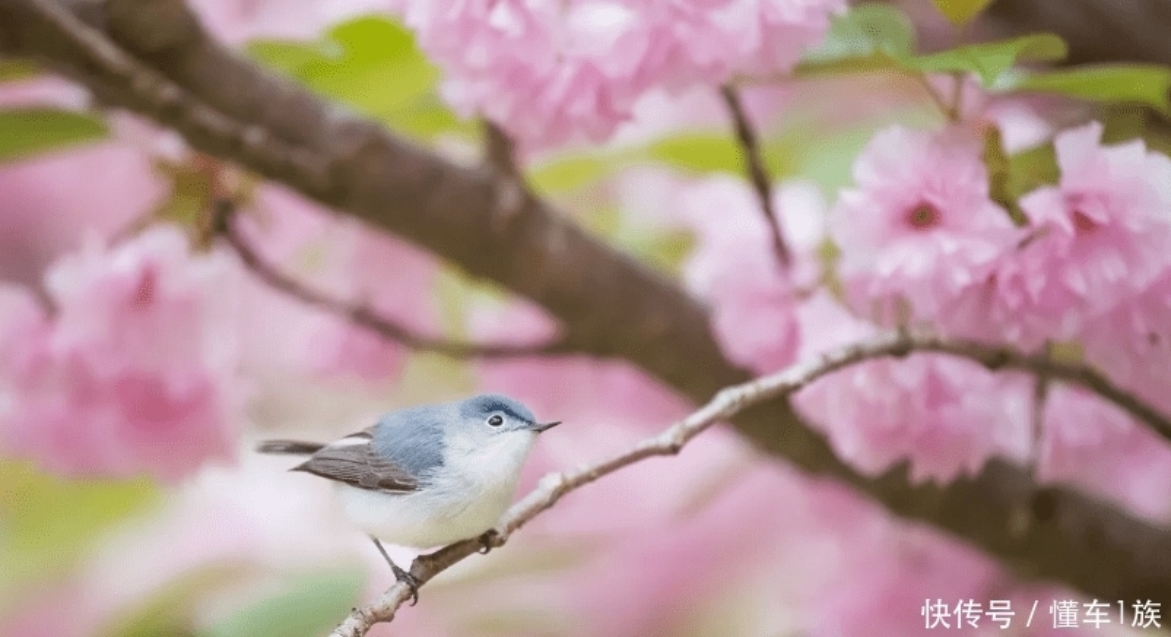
Under 200 mm from the camera, the small blue-gray bird near column 427, row 471? True or false?
false
Which object lies further away from the lens, the surface at column 536, row 244 or the surface at column 949, row 241? Answer in a sentence.
Comparing the surface at column 536, row 244 with the surface at column 949, row 241, the object at greater depth is the surface at column 536, row 244.
depth of the pink blossom near column 920, row 415
Answer in a sentence.
The scene depth at the pink blossom near column 920, row 415 is 587 mm.
How much distance separates the camera from the surface at column 888, row 167? Answer in a sentence.
In camera coordinates, the surface at column 888, row 167 has a depth of 536 mm.
